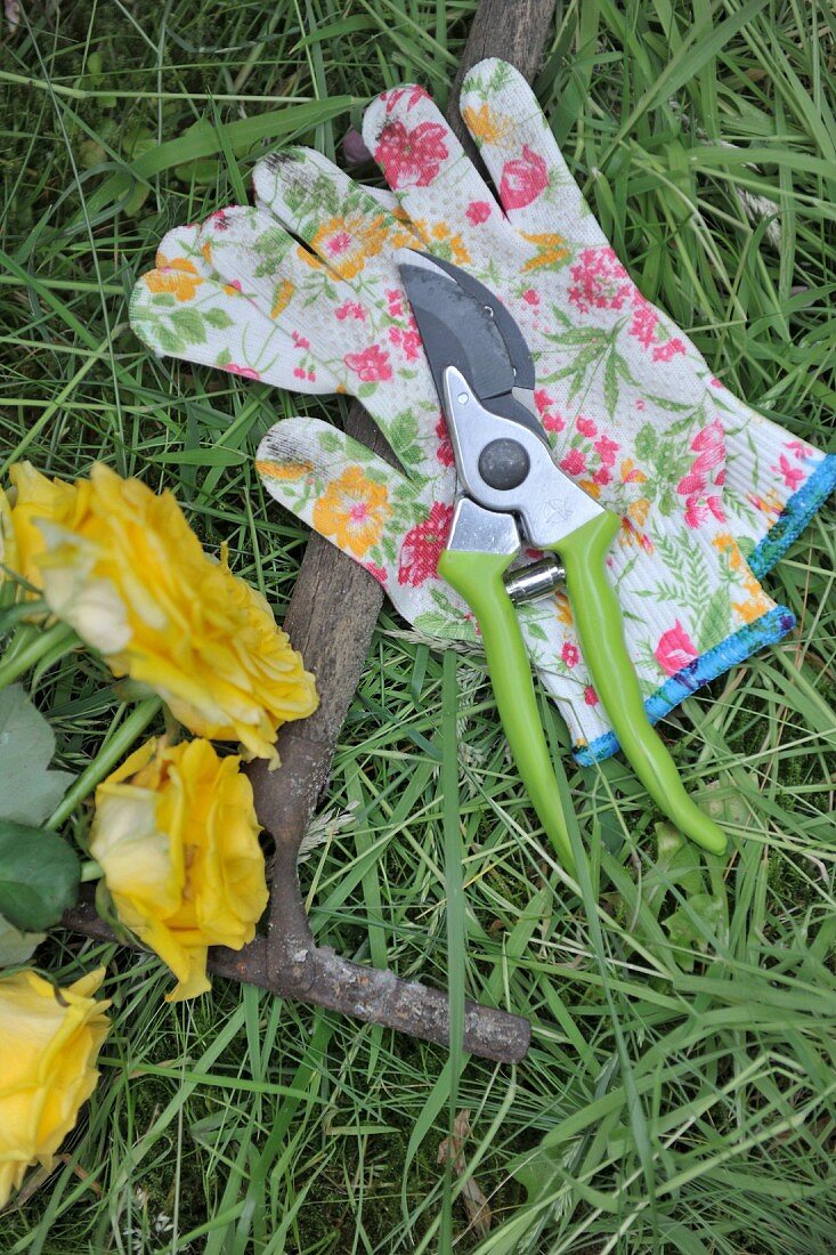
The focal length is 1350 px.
What's the distance between the green shear handle at (601, 672) and the pruning shears at (532, 518)?

Somewhere around 52 millimetres.

Say the depth of the floral gardening glove at (384, 374).

Close to 439 millimetres.

The green shear handle at (601, 672) is how far from the camera?

It's roughly 415 millimetres from the lens.

Between the yellow rose at (181, 855) and the pruning shears, which is further from where the shot was taken?

The pruning shears is more distant.

